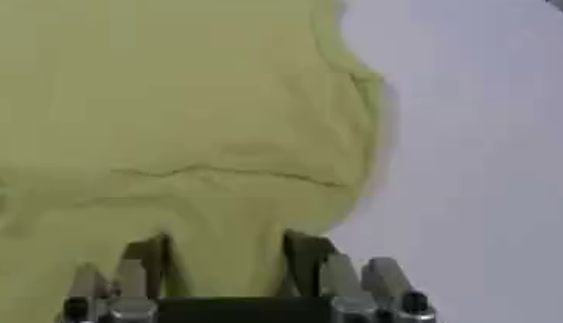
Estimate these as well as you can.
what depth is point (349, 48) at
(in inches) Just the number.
14.2
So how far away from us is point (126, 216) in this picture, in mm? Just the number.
227
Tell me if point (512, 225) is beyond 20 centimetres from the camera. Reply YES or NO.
YES
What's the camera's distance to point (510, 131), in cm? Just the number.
29.9
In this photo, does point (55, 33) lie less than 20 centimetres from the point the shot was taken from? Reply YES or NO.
NO
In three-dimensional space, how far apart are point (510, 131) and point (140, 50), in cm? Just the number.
23.9
